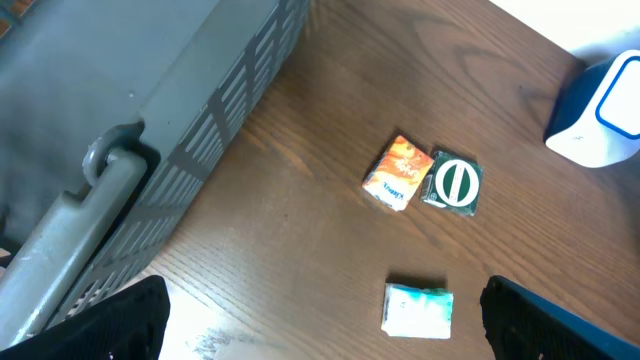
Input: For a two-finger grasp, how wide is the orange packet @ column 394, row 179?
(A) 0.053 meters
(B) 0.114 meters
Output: A
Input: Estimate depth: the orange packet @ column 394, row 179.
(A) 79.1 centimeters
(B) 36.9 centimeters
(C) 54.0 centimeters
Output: B
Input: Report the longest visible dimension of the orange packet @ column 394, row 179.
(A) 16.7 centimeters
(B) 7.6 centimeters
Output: B
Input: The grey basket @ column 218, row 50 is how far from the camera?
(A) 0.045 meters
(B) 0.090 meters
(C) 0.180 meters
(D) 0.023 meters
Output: C
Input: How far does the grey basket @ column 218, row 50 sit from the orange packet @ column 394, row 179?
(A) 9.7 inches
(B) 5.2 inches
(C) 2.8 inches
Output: A
